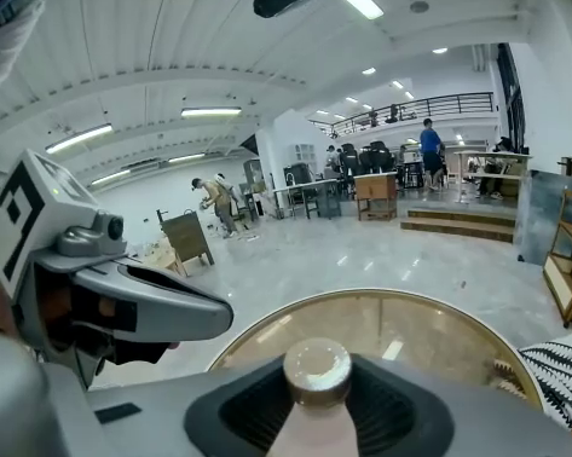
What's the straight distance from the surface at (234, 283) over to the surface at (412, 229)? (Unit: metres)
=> 2.22 meters
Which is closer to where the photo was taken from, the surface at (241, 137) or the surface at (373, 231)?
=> the surface at (373, 231)
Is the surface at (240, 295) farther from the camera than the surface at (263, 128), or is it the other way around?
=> the surface at (263, 128)
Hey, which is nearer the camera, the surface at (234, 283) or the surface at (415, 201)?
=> the surface at (234, 283)
